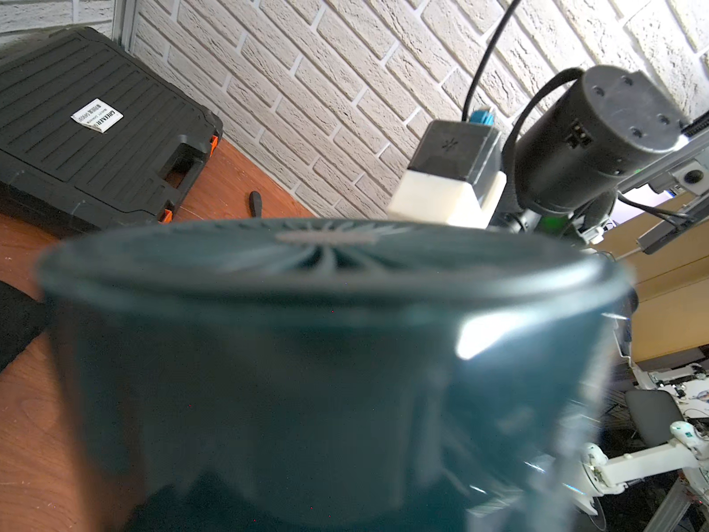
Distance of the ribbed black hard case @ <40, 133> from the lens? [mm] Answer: about 345 mm
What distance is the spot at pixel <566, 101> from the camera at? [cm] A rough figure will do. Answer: about 17 cm
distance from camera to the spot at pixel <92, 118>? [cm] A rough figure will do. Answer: about 40 cm
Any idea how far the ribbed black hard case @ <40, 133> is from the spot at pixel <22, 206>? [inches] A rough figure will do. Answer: about 4 in
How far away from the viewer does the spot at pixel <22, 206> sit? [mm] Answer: about 327 mm
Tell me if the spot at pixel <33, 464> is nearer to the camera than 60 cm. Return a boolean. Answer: true
